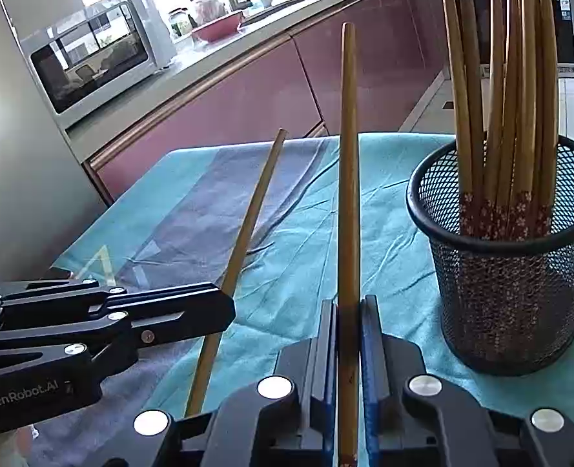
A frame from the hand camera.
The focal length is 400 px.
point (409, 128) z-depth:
181 centimeters
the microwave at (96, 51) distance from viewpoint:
79 centimeters
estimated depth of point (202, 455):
7 centimeters
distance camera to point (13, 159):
50 centimeters
